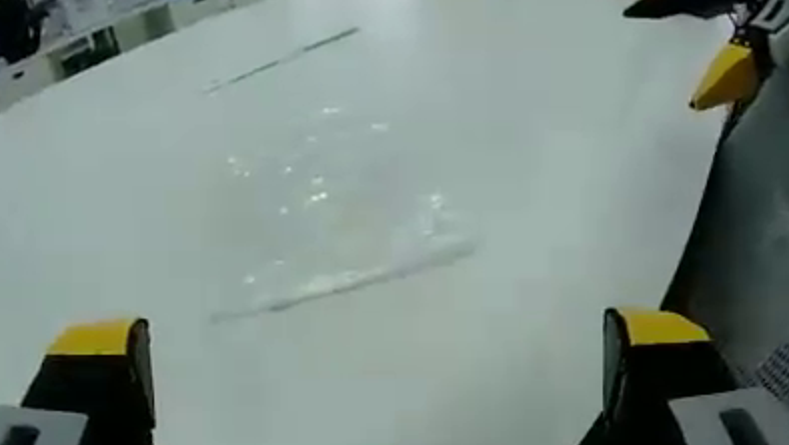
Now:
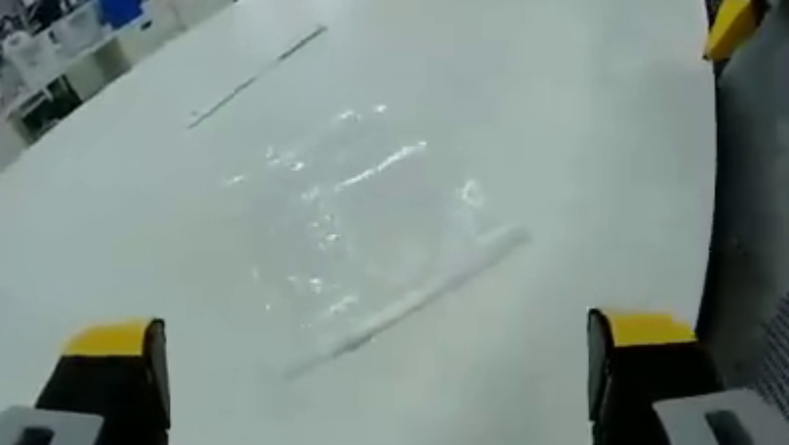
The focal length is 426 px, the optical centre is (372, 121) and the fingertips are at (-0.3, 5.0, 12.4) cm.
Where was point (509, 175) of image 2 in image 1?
[480, 191]
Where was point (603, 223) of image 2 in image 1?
[556, 250]
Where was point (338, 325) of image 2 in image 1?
[275, 289]
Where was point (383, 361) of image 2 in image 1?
[310, 328]
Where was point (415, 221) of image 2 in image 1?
[378, 214]
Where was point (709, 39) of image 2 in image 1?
[701, 86]
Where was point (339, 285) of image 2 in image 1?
[289, 256]
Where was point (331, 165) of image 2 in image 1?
[322, 154]
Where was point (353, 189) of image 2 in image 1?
[335, 178]
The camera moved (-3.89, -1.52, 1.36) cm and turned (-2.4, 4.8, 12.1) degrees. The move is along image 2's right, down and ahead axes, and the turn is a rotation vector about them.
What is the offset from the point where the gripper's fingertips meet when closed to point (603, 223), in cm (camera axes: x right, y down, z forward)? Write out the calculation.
In image 1: (556, 250)
Lens distortion: too large to triangulate
Estimated depth ≈ 23.4 cm
Right of the camera ≈ 14.5 cm
Down from the camera ≈ 6.4 cm
From the fingertips = (right, down, depth) - fingertips = (14.5, 6.4, 23.4) - (-0.3, 5.0, 12.4) = (14.8, 1.4, 11.0) cm
If I closed now, would that point be between the fingertips? no
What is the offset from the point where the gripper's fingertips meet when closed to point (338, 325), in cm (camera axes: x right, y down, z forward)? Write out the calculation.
In image 1: (275, 289)
Lens distortion: significant, but it mostly cancels in the depth
With the camera's turn undone = (275, 289) rotated by (2.4, -4.8, -12.1) degrees = (275, 292)
Shift in x = 275 - 338 = -63 px
Pixels from centre = 275 - 372 = -97 px
Depth = (focal length × move right - pixels from centre × move ahead) / shift = (426 × (-3.89) - (-97) × 1.36) / (-63) = (-1657.14 - (-131.92)) / (-63) = -1525.22 / (-63) = 24.2 cm
Right of the camera ≈ -2.1 cm
Down from the camera ≈ 12.6 cm
From the fingertips = (right, down, depth) - fingertips = (-2.1, 12.6, 24.2) - (-0.3, 5.0, 12.4) = (-1.8, 7.6, 11.8) cm
If I closed now, would that point be between the fingertips? no
